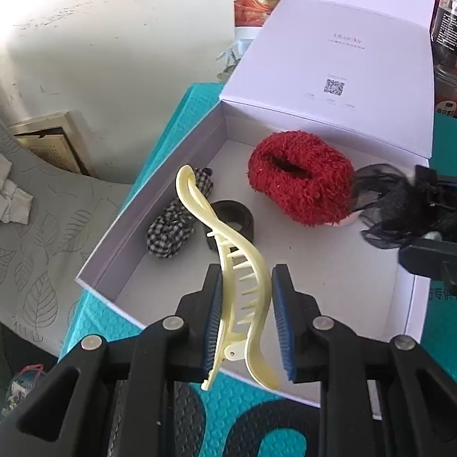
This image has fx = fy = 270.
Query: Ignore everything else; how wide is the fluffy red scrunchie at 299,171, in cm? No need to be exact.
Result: around 6 centimetres
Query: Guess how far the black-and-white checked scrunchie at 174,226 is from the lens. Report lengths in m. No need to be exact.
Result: around 0.22 metres
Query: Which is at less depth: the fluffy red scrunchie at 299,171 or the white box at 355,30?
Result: the fluffy red scrunchie
